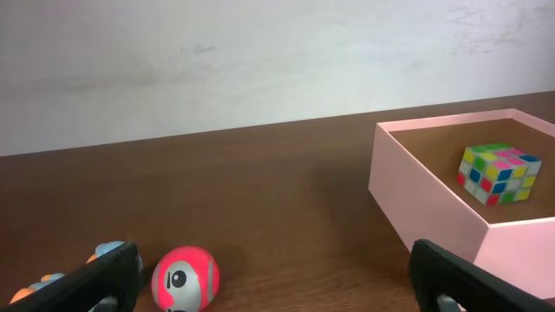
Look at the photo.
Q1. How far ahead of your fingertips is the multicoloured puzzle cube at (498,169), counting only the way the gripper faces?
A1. approx. 20.9 centimetres

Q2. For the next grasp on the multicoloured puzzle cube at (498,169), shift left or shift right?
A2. right

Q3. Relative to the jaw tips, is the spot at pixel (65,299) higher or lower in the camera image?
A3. lower

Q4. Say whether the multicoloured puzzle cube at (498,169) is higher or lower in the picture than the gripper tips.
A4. higher

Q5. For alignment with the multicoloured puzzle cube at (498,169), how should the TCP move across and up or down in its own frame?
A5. 25.0 centimetres to the right / 8.1 centimetres down

